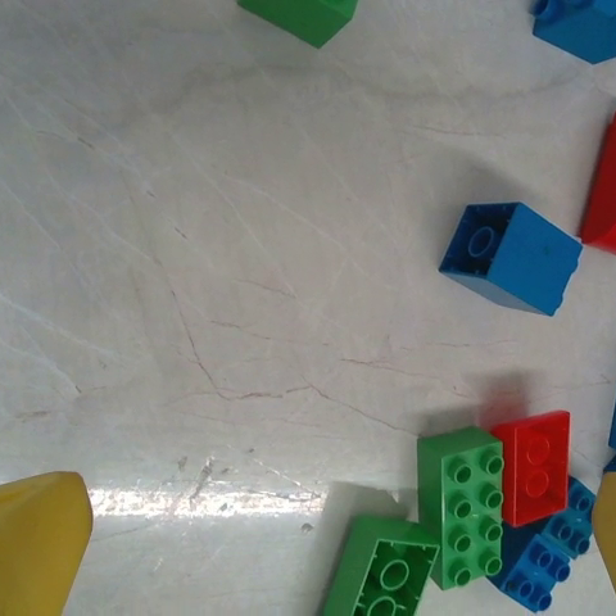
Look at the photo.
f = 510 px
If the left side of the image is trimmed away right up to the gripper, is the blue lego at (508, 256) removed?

No

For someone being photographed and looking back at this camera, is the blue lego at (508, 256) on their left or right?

Left

